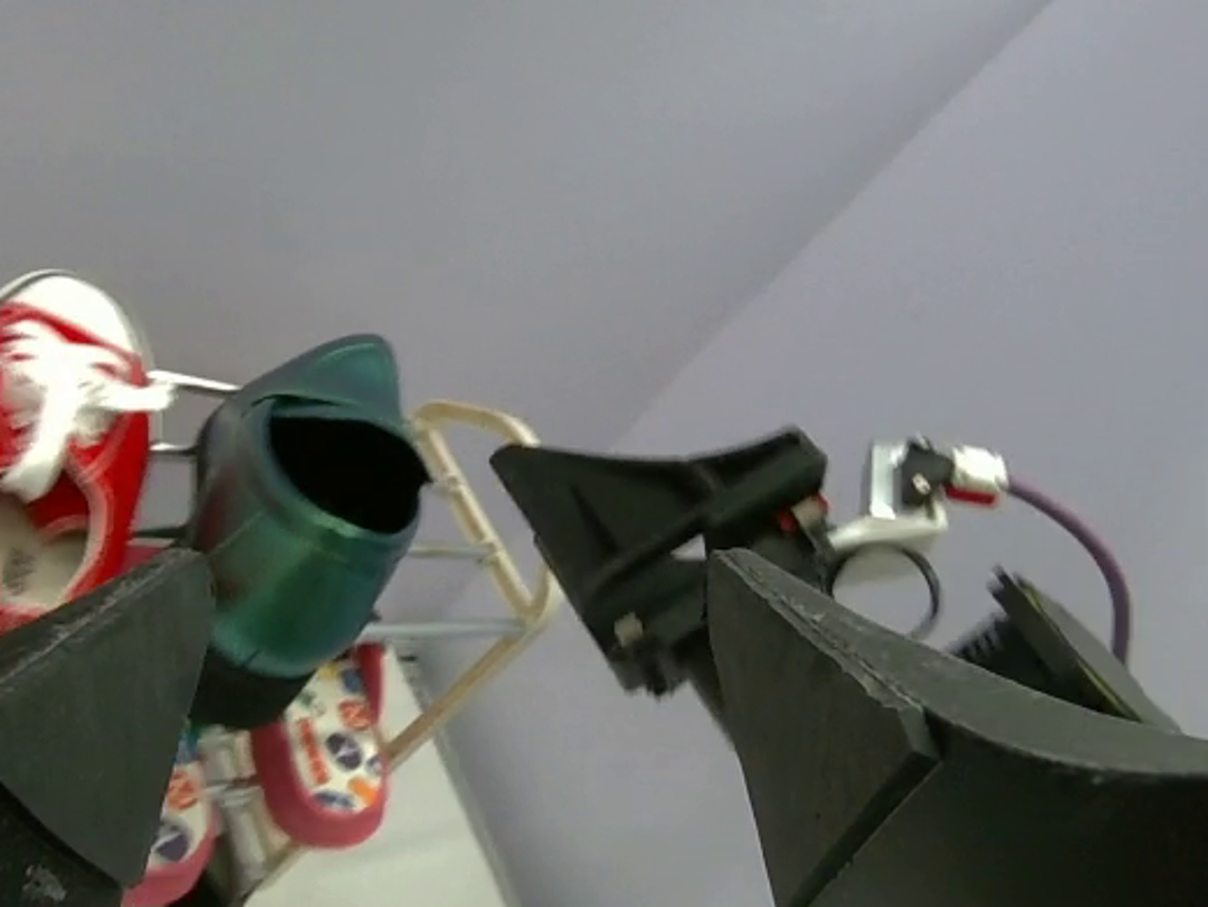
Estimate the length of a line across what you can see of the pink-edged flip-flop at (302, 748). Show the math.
Real size: about 8.2 cm
Edge pixels: (251, 751), (381, 744)
Apparent size = sqrt((381 - 251)^2 + (751 - 744)^2) = 130 px
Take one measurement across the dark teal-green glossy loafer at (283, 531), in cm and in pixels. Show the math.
Real size: about 9.1 cm
Edge pixels: (186, 535), (415, 526)
Apparent size = sqrt((415 - 186)^2 + (535 - 526)^2) = 229 px
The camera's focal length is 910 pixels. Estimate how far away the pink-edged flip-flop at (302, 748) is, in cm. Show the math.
Depth = focal length * real size / apparent size = 910 * 8.2 / 130 = 57.4 cm
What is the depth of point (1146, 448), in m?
0.612
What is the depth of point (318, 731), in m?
0.552
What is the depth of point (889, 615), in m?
0.709
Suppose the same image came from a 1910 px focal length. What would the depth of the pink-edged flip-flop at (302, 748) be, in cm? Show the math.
Depth = focal length * real size / apparent size = 1910 * 8.2 / 130 = 120.5 cm
